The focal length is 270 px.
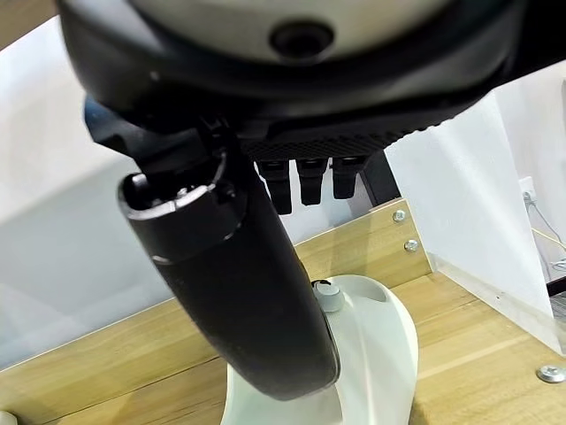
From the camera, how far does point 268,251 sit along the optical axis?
0.211ft

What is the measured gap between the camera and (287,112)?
54 millimetres

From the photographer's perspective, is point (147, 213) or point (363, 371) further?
point (363, 371)

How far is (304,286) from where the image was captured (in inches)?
2.94

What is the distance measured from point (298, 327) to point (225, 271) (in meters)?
0.03

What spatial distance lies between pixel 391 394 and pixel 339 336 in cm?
3.1

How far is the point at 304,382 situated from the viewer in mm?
86

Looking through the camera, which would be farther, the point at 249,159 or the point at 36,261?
the point at 36,261

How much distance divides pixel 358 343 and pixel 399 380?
0.078 ft

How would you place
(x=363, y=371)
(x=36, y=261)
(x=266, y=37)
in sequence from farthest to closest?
(x=36, y=261) > (x=363, y=371) > (x=266, y=37)

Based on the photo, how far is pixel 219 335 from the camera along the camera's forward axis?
0.07 metres

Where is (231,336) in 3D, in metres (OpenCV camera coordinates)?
(-0.013, 0.031, 0.070)

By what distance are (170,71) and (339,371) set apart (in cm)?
10.2

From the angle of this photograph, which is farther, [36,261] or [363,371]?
[36,261]

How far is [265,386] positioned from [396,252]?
8.20 inches

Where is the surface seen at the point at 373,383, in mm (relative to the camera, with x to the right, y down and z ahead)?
(38, 69, 112)

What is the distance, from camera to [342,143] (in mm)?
68

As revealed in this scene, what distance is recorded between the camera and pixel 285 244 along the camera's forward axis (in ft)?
0.23

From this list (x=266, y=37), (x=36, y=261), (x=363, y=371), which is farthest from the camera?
(x=36, y=261)

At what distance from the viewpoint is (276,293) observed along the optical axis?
0.07m

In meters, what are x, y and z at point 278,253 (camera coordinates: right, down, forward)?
(-0.001, 0.009, 0.066)

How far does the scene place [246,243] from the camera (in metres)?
0.06

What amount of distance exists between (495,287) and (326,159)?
199 millimetres
